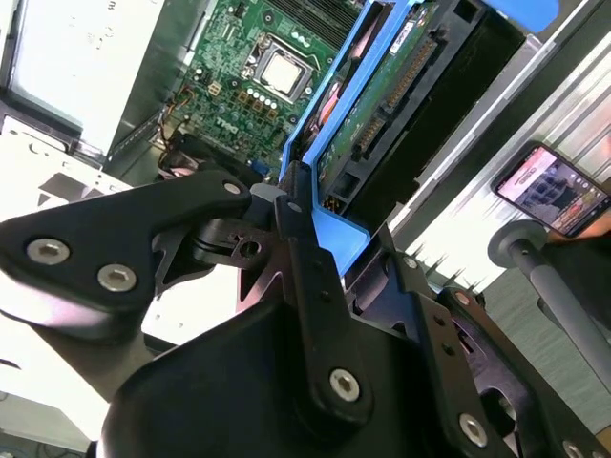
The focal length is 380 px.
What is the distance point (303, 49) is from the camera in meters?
0.391

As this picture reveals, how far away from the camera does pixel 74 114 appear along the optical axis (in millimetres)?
286

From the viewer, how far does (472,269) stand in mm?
569

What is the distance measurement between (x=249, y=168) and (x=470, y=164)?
218 millimetres

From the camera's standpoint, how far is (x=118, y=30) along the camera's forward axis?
0.839 ft

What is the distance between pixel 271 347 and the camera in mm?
75

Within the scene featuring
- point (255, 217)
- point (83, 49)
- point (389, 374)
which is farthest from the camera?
point (83, 49)

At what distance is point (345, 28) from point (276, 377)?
15.19 inches

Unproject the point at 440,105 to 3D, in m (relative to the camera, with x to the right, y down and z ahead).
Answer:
(0.041, -0.037, 0.115)

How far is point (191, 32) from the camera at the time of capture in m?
0.382

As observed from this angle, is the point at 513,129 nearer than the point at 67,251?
No

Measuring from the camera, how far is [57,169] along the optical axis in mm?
294

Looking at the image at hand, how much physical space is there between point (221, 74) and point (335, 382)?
0.400m

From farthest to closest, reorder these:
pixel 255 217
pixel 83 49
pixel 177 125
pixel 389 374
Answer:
1. pixel 177 125
2. pixel 83 49
3. pixel 255 217
4. pixel 389 374

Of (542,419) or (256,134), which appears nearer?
(542,419)

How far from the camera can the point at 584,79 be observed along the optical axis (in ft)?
1.398

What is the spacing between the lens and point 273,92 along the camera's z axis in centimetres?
40.9

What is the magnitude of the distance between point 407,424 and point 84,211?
0.078 meters

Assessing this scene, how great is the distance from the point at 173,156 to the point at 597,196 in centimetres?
52.7

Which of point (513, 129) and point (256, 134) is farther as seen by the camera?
point (256, 134)

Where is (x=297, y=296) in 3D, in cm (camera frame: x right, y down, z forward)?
(-0.2, 1.5, 8.0)

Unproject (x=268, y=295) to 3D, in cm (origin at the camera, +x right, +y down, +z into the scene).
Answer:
(-0.9, 1.8, 9.7)

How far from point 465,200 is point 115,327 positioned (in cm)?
51.1
